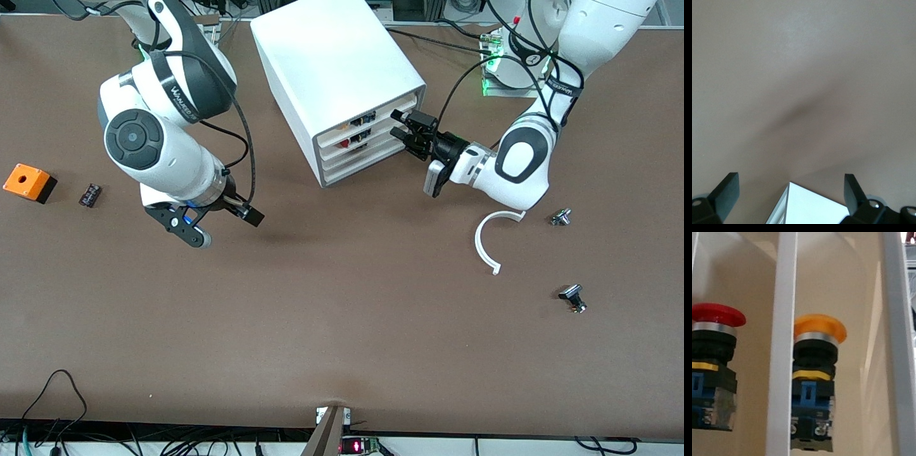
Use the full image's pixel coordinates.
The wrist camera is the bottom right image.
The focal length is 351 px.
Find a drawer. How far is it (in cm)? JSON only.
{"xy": [833, 270], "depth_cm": 26.3}
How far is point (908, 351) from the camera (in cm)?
18.4
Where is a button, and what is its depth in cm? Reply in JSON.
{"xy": [815, 382], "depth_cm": 19.9}
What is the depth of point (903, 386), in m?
0.178
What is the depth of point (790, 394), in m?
0.183
